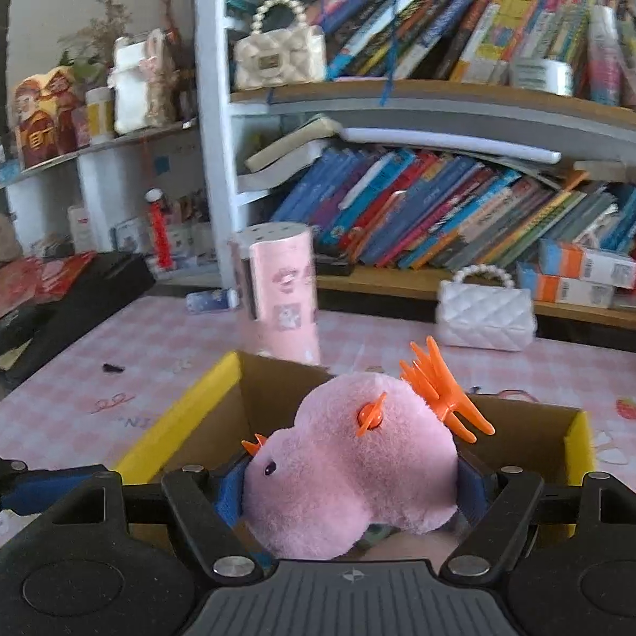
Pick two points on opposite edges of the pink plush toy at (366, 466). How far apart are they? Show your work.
Physical size: about 4.6 cm
Edges: (329, 381), (391, 524)
Apparent size = sqrt((391 - 329)^2 + (524 - 381)^2) = 156 px
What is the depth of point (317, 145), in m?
0.54
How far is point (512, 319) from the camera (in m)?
0.46
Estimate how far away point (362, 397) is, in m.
0.11
